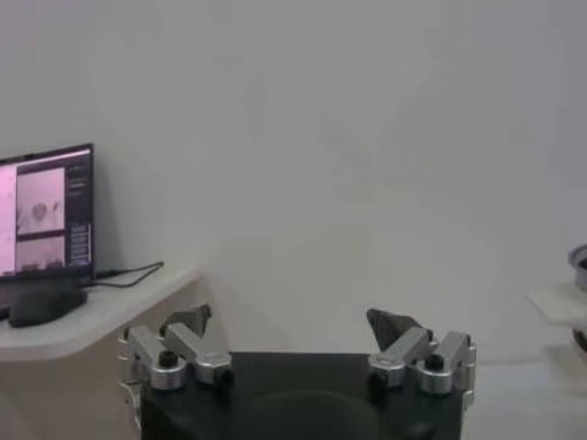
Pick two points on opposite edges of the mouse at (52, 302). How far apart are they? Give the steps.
Real span ~ 9.7 cm
Edges: (10, 313), (87, 294)
Apparent span = sqrt((87 - 10)**2 + (313 - 294)**2) = 79 px
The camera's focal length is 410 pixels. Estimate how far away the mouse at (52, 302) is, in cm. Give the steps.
Depth = focal length * real span / apparent span = 410 * 9.7 / 79 = 50.3 cm
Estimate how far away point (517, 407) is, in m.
0.513
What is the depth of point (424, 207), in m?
0.640
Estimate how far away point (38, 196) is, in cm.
77.3
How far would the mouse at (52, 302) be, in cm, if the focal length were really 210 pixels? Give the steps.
Depth = focal length * real span / apparent span = 210 * 9.7 / 79 = 25.8 cm
